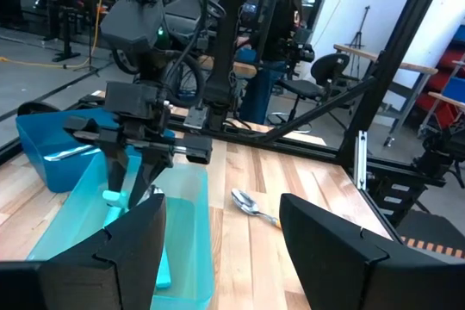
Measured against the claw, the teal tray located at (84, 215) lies left.
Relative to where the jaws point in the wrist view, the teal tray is 16.1 cm down.
